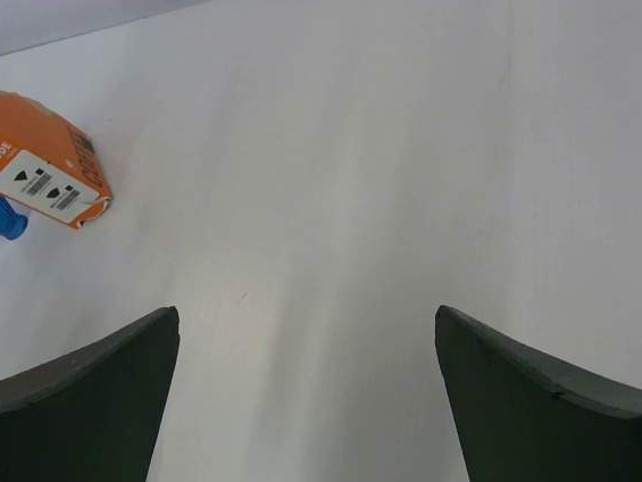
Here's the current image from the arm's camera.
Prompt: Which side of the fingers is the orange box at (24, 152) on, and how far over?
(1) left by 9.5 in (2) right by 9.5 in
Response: 1

